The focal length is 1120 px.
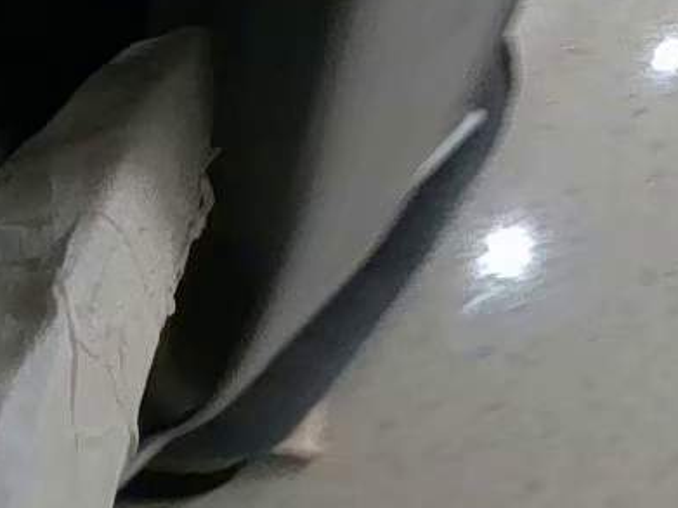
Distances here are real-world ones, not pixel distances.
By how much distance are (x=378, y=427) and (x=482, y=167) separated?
0.302 ft

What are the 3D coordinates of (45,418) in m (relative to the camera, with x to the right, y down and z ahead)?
(-0.021, 0.012, 0.086)

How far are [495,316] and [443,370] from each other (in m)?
0.023

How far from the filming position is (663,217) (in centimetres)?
33.5

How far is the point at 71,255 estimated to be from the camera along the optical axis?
93 mm

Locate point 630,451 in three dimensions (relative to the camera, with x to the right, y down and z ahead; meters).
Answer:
(0.075, 0.051, 0.288)

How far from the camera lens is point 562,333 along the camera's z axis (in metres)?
0.305

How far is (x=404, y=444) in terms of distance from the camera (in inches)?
11.02

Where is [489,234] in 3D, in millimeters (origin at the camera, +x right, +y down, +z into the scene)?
(44, -6, 322)

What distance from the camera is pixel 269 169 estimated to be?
115mm

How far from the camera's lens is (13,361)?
0.085 m

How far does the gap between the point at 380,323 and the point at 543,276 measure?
5.0cm

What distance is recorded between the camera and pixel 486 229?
1.061ft

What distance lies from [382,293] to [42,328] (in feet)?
0.658

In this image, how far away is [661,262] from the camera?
324 mm

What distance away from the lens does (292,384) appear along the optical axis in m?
0.260
